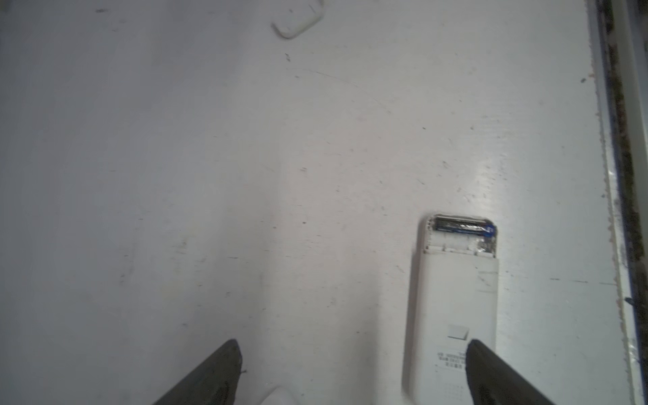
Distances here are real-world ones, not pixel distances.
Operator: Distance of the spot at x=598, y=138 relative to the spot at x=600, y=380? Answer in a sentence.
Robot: The spot at x=600, y=380 and the spot at x=598, y=138 sit about 0.170 metres from each other.
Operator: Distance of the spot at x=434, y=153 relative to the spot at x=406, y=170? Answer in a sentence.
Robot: The spot at x=406, y=170 and the spot at x=434, y=153 sit about 0.028 metres from each other.
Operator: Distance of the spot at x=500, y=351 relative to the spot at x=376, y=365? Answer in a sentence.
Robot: The spot at x=376, y=365 and the spot at x=500, y=351 sit about 0.091 metres from each other.
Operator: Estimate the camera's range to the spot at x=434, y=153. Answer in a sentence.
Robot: The spot at x=434, y=153 sits 0.198 metres from the camera.
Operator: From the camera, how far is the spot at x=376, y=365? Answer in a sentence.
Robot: Measured from the camera, the spot at x=376, y=365 is 0.176 metres away.
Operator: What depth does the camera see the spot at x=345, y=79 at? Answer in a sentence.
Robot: The spot at x=345, y=79 sits 0.223 metres from the camera.
